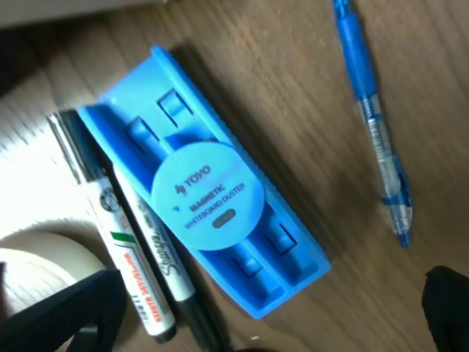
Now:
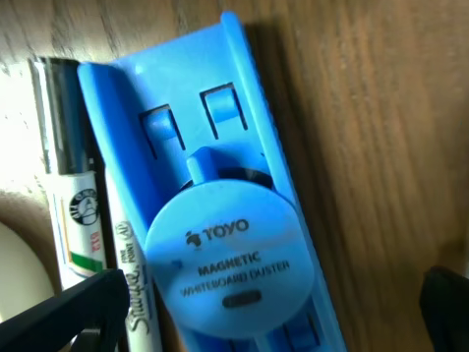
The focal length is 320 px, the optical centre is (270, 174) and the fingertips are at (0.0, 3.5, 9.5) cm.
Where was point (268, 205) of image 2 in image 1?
[217, 152]
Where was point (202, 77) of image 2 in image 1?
[153, 91]
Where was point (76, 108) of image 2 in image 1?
[83, 137]
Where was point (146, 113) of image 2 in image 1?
[127, 126]
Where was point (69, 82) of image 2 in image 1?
[73, 122]
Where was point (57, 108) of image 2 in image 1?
[72, 141]
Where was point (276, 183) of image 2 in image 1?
[219, 138]
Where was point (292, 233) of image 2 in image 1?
[238, 164]
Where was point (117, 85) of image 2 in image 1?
[103, 114]
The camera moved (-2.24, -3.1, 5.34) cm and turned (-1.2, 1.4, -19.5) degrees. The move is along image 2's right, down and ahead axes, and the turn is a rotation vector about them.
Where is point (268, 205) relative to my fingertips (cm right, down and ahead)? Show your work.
Match in image 1: (217, 152)
Lens distortion: small
With the camera's turn undone = (217, 152) rotated by (1.2, -1.4, 19.5) degrees = (221, 127)
Shift in y = 127 - 205 = -78 px
Pixels from centre = 127 - 174 = -47 px
Depth = (focal length * move down - pixels from centre * move ahead) / shift = (320 * (-3.1) - (-47) * 5.34) / (-78) = (-992 - (-250.98)) / (-78) = -741.02 / (-78) = 9.5 cm
Right of the camera = (x - centre x) * depth / focal length = (268 - 270) * 9.5 / 320 = -0.1 cm
Down from the camera = (y - centre y) * depth / focal length = (205 - 174) * 9.5 / 320 = 0.9 cm
Offset = (right, down, depth) - fingertips = (-0.1, 0.9, 9.5) - (0.0, 3.5, 9.5) = (-0.1, -2.6, 0.0) cm
If I closed now, would that point be between the fingertips? no
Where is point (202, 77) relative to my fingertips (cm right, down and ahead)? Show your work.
Match in image 1: (153, 91)
Lens distortion: small
With the camera's turn undone = (153, 91) rotated by (1.2, -1.4, 19.5) degrees = (180, 47)
Shift in y = 47 - 77 = -30 px
Pixels from centre = 47 - 174 = -127 px
Depth = (focal length * move down - pixels from centre * move ahead) / shift = (320 * (-3.1) - (-127) * 5.34) / (-30) = (-992 - (-678.18)) / (-30) = -313.82 / (-30) = 10.5 cm
Right of the camera = (x - centre x) * depth / focal length = (202 - 270) * 10.5 / 320 = -2.2 cm
Down from the camera = (y - centre y) * depth / focal length = (77 - 174) * 10.5 / 320 = -3.2 cm
Offset = (right, down, depth) - fingertips = (-2.2, -3.2, 10.5) - (0.0, 3.5, 9.5) = (-2.2, -6.7, 1.0) cm
If I closed now, would that point be between the fingertips? no
